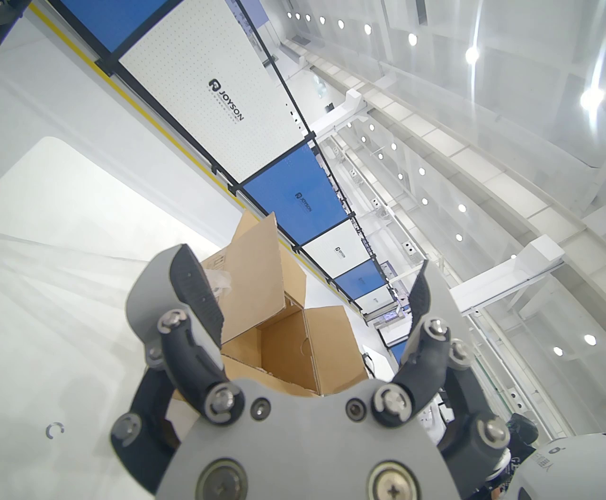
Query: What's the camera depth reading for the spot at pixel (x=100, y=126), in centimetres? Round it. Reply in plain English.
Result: Approximately 131 centimetres.
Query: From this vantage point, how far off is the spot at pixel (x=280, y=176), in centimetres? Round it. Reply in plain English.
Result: The depth is 276 centimetres.
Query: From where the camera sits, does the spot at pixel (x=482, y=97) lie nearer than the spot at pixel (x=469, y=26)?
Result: Nope
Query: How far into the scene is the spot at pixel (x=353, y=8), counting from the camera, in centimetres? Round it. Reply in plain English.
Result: Roughly 816 centimetres.
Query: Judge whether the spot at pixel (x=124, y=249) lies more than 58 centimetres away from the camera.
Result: Nope
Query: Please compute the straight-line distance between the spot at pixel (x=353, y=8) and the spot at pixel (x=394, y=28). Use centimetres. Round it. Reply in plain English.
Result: Approximately 202 centimetres.
